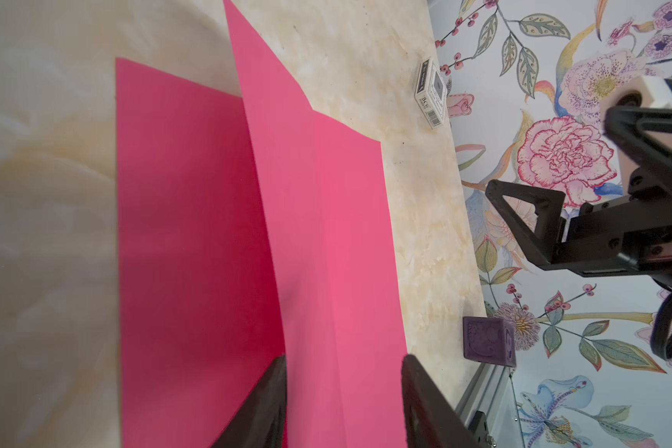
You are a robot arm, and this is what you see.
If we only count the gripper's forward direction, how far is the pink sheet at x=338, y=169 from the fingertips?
Around 165 mm forward.
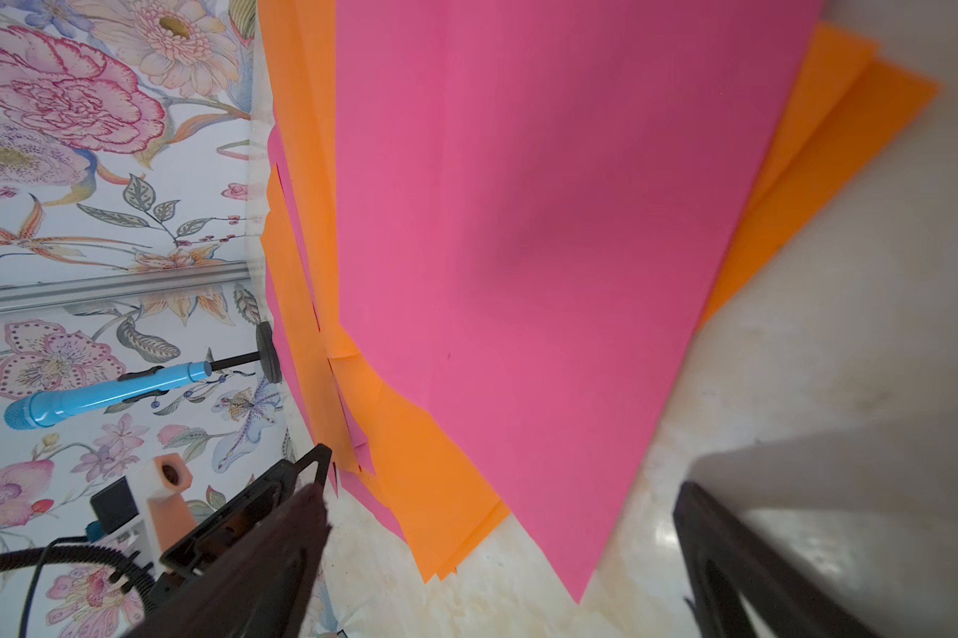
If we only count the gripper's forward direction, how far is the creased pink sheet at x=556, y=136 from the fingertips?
Around 47 mm forward.
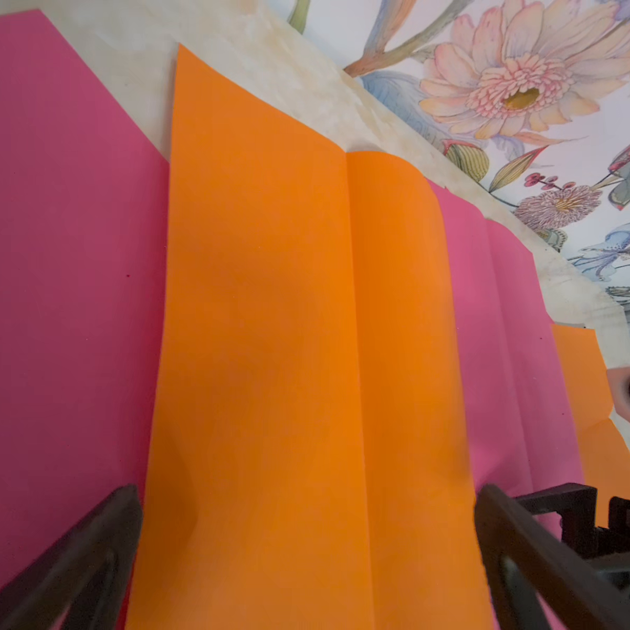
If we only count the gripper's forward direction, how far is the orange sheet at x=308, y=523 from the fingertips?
Around 23 mm forward.
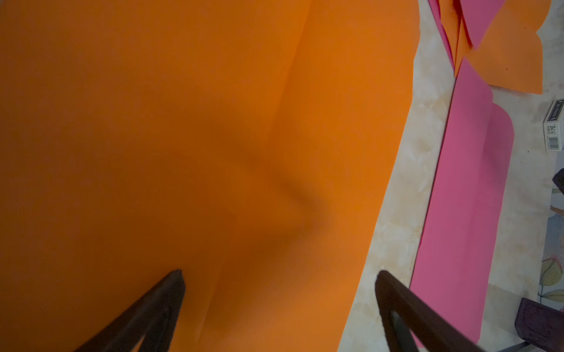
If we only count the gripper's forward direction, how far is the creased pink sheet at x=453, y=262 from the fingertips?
Around 98 mm forward.
